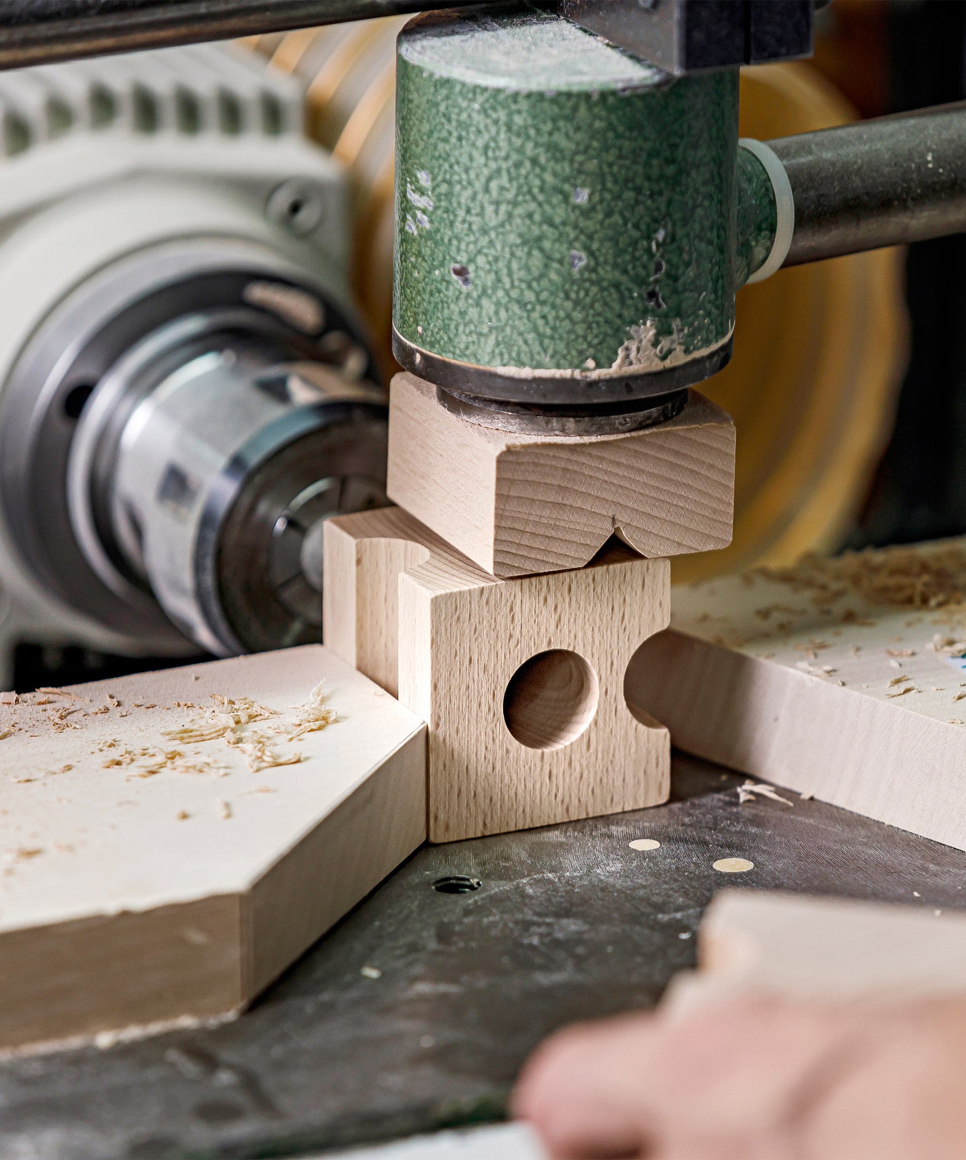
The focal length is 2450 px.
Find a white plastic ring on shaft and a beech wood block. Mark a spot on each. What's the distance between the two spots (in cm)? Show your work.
White plastic ring on shaft: pixel (779, 205), depth ≈ 50.0 cm
Beech wood block: pixel (561, 485), depth ≈ 48.7 cm
Gap across the image ≈ 7.3 cm
Depth gap = 50.0 - 48.7 = 1.3 cm
Straight-line distance = √(gap across the image² + depth gap²) = √(7.3² + 1.3²) = 7.4 cm
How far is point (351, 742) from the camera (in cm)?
49.2
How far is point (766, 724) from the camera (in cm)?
53.2
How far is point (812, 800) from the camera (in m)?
0.53
